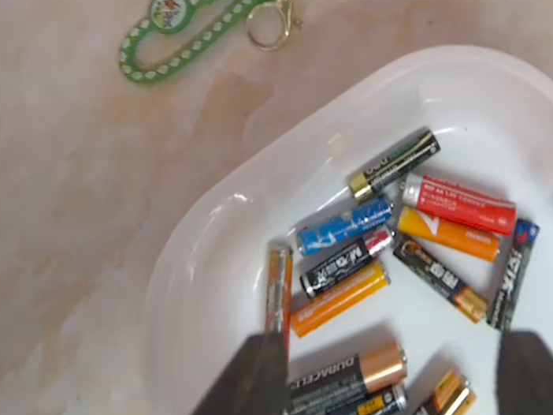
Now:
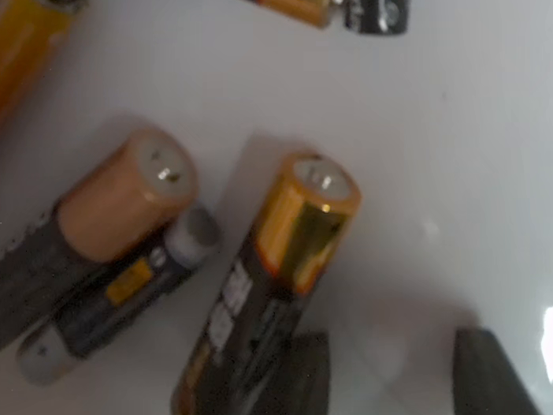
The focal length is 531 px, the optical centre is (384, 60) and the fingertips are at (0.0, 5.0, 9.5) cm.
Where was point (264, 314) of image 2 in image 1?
out of view
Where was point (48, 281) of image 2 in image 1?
[343, 392]
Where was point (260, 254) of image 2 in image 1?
[435, 404]
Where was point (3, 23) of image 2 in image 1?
[363, 278]
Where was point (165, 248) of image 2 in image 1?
[392, 394]
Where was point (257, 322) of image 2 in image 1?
out of view
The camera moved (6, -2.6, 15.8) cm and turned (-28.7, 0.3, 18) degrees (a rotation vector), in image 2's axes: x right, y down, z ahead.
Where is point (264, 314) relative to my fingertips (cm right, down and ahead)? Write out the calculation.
Match in image 1: out of view, so can't triangulate
Estimated depth ≈ 8.3 cm
Right of the camera ≈ -1.9 cm
Down from the camera ≈ 3.7 cm
Offset = (right, down, depth) - fingertips = (-1.9, 3.7, 8.3) - (0.0, 5.0, 9.5) = (-1.9, -1.3, -1.2) cm
Between the fingers? maybe
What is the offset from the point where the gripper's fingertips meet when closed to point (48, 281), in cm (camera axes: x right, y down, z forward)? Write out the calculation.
Match in image 1: (343, 392)
Lens distortion: small
Without the rotation = (343, 392) rotated by (28.7, -0.3, -18) degrees = (397, 92)
Disparity in x = 397 - 48 = 349 px
Pixels from centre = 397 - 384 = 13 px
Depth = (focal length * move right - pixels from centre * move ahead) / disparity = (531 * 6 - 13 * 15.8) / 349 = (3186 - 205.4) / 349 = 2980.6 / 349 = 8.5 cm
Right of the camera ≈ -5.4 cm
Down from the camera ≈ 3.3 cm
Offset = (right, down, depth) - fingertips = (-5.4, 3.3, 8.5) - (0.0, 5.0, 9.5) = (-5.4, -1.7, -1.0) cm
Between the fingers? no
